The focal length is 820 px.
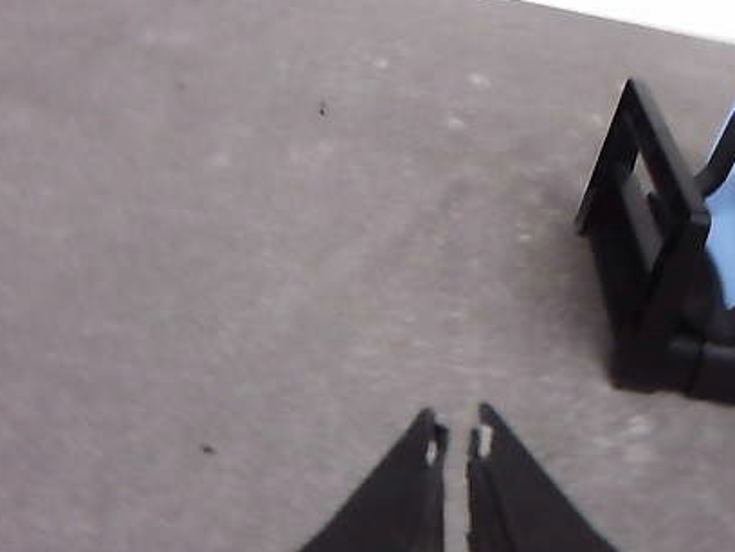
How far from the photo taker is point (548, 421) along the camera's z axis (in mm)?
292

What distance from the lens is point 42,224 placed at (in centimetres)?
33.9

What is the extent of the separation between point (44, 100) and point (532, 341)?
267mm

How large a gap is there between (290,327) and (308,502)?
0.078 meters

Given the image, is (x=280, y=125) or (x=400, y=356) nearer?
(x=400, y=356)

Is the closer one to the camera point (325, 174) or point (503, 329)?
point (503, 329)

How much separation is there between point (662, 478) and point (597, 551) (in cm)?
21.3

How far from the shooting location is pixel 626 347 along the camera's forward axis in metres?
0.309

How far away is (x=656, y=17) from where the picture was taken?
2.270 feet

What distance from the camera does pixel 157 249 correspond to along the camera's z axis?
0.338 meters

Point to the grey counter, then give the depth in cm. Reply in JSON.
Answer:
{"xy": [181, 257], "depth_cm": 33.6}

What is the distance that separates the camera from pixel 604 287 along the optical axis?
36.3cm

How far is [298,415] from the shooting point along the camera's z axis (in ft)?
0.910

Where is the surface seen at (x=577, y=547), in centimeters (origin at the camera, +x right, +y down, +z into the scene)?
(2.2, 2.8, 8.5)

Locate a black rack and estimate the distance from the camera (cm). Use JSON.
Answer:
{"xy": [680, 264], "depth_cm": 27.9}

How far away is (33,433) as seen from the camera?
0.258 m

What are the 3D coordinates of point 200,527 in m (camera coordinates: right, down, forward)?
(-0.046, 0.070, 0.239)

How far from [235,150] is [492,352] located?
0.173 metres

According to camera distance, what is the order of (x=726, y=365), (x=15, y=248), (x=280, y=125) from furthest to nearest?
(x=280, y=125) > (x=15, y=248) > (x=726, y=365)
